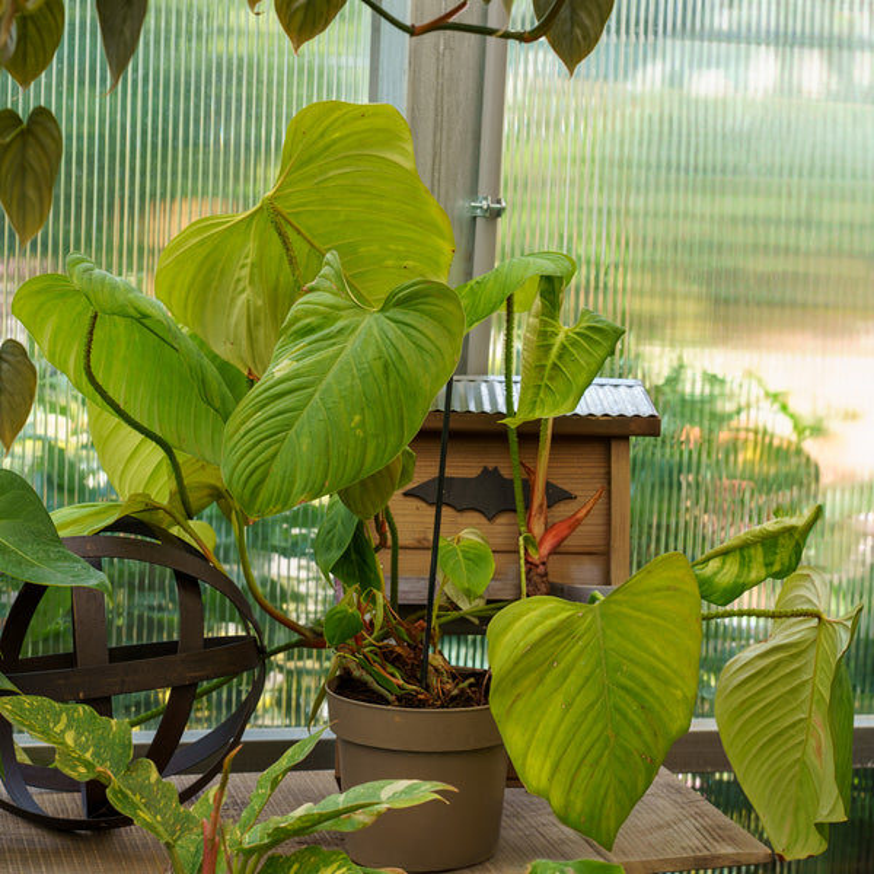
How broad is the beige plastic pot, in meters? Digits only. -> 0.15
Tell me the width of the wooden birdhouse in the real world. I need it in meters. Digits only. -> 0.21
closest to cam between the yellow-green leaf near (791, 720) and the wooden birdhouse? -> yellow-green leaf
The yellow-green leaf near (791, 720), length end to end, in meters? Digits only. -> 0.23
